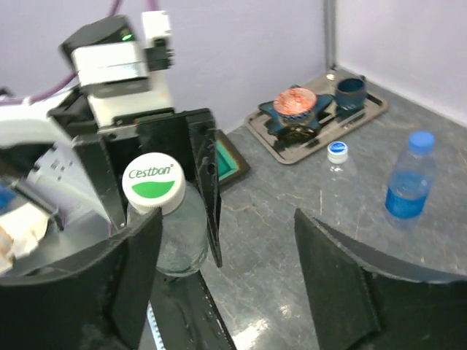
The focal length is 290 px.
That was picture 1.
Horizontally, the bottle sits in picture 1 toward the right.
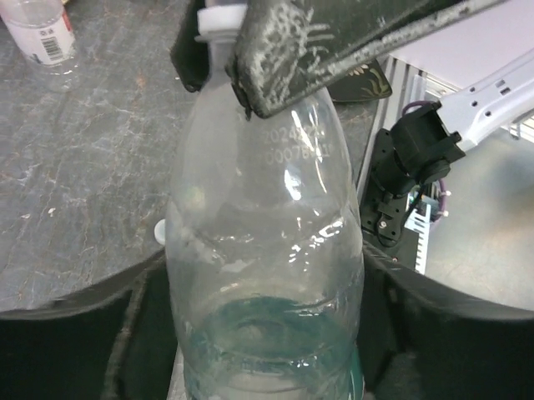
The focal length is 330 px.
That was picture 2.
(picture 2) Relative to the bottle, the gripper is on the right.
